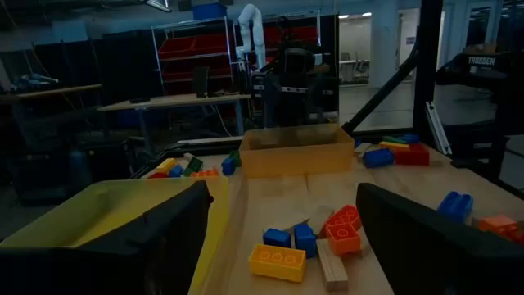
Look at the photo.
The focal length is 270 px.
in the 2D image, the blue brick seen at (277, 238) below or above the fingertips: Below.
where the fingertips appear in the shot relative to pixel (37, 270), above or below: Above.
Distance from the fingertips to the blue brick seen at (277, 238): 0.252 meters.
